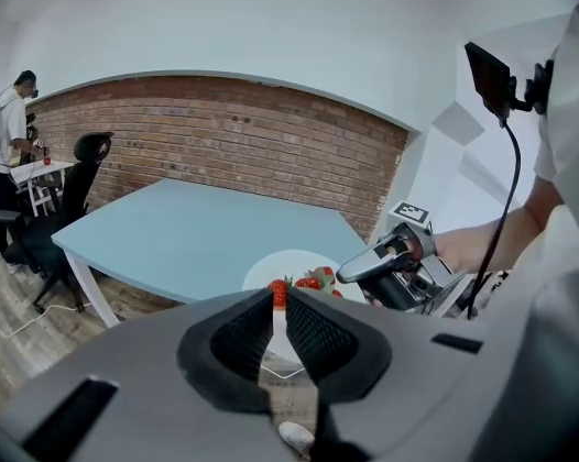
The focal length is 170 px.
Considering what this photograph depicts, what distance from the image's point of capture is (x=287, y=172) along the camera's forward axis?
0.970 meters

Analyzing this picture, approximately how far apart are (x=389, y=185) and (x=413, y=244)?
1059 mm

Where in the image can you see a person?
(10, 122)

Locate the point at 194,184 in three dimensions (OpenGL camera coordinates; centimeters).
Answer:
(-60.0, 28.6, -92.3)

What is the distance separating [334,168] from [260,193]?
1.613 feet

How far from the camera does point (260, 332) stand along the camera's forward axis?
0.098m

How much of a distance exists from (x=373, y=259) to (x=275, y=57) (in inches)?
37.46

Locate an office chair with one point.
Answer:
(64, 206)

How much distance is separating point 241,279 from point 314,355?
0.363m

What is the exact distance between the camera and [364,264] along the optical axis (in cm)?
21.6

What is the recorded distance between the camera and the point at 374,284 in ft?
0.746

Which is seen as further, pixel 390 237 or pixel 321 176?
pixel 321 176

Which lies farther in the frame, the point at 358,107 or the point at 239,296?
the point at 358,107

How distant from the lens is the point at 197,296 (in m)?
0.337

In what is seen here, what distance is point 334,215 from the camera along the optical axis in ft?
3.336

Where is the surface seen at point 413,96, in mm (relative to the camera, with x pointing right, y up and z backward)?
(750, 763, -665)

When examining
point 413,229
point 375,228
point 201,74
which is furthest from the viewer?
point 375,228

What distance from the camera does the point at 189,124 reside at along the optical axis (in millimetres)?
775

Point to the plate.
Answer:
[283, 264]

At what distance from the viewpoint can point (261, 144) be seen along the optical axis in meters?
0.881
